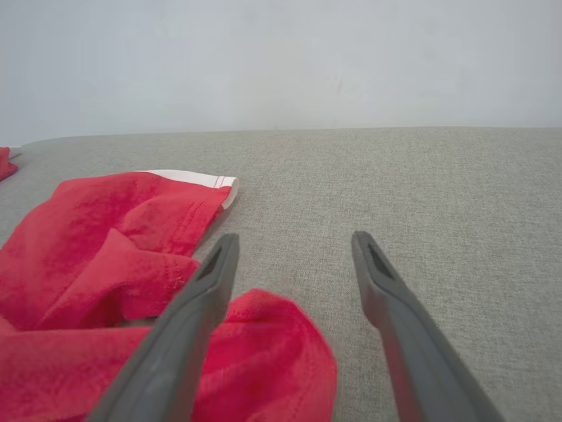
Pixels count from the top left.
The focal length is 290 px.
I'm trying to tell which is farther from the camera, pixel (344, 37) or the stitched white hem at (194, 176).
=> pixel (344, 37)
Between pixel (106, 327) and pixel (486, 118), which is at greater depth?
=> pixel (486, 118)
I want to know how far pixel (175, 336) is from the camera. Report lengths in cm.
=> 6.8cm
